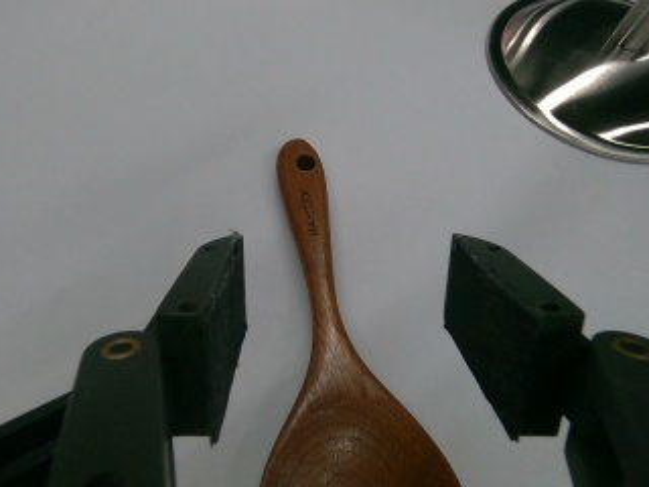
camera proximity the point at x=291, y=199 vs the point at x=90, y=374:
the point at x=90, y=374
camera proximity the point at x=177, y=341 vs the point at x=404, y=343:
the point at x=177, y=341
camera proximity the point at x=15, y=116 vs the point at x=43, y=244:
the point at x=43, y=244
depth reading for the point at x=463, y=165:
23.6 cm
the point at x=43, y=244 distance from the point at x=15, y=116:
8.6 cm
